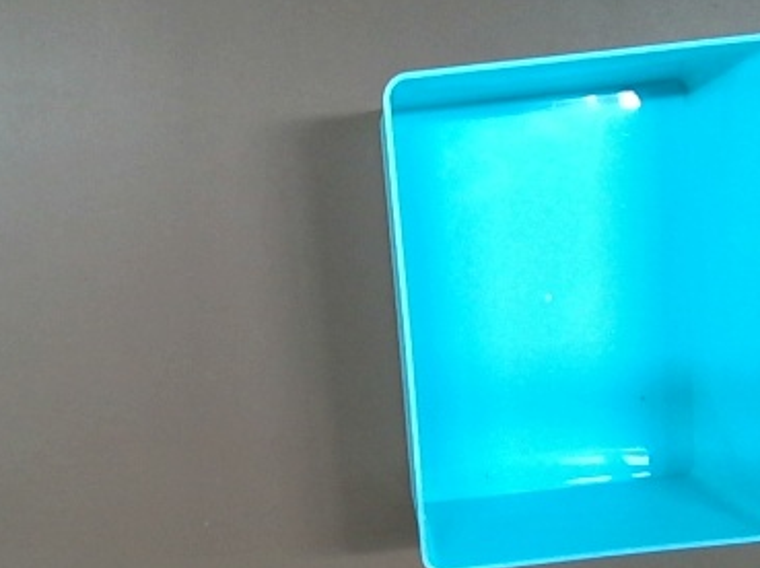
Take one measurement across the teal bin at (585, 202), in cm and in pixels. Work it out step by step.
Actual span ≈ 32.7 cm
Edges: (581, 54), (623, 554)
Span in pixels = √((623 − 581)² + (554 − 54)²) = 502 px
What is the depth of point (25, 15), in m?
0.563
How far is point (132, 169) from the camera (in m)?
0.583
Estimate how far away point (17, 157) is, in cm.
58.1
